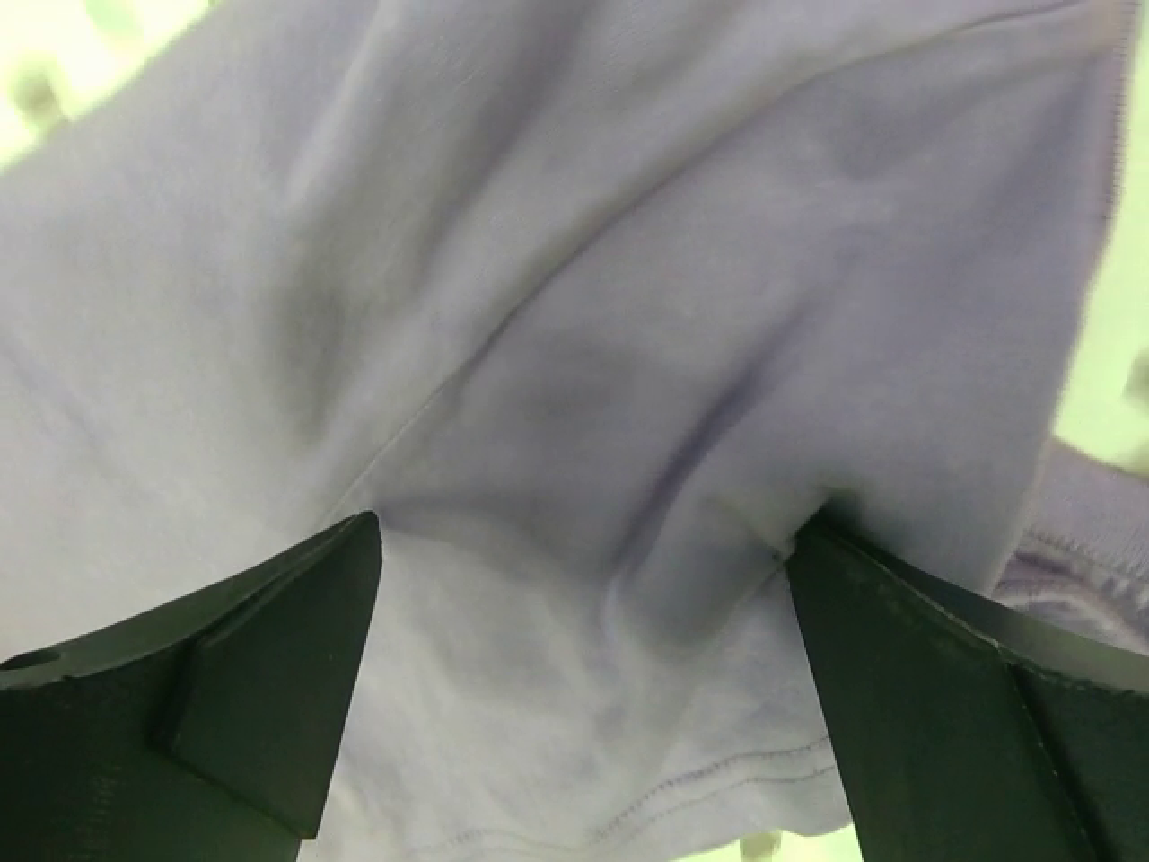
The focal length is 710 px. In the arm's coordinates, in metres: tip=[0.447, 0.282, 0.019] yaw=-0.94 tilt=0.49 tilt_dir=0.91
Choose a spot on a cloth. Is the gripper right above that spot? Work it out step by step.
Cloth: pixel (587, 288)
Where the gripper would land: (583, 522)
Offset right in the image: about 0.002 m
Offset up in the image: about 0.050 m
Image right, in the arm's axes = (cos(yaw), sin(yaw)) = (cos(-0.94), sin(-0.94)) = (0.590, -0.808)
Image up, in the arm's axes = (-sin(yaw), cos(yaw)) = (0.808, 0.590)
Move = offset right * image right + offset up * image up = 0.002 * (0.590, -0.808) + 0.050 * (0.808, 0.590) = (0.042, 0.028) m
Goal = tip + move = (0.447, 0.282) + (0.042, 0.028) = (0.489, 0.310) m
Length of the move = sqrt(0.042^2 + 0.028^2) = 0.050 m
Lined up (within 0.02 m)? 0.050 >= 0.02, so no
